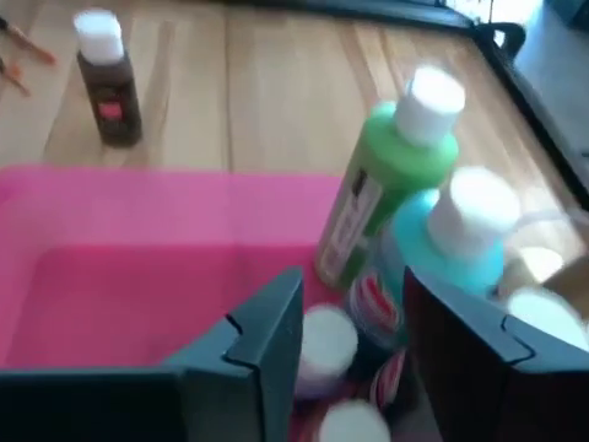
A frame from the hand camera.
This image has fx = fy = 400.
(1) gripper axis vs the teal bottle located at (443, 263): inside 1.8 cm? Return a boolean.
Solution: false
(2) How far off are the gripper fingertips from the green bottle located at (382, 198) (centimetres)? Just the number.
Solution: 9.7
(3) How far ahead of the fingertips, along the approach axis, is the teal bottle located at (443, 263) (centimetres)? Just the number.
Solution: 4.0
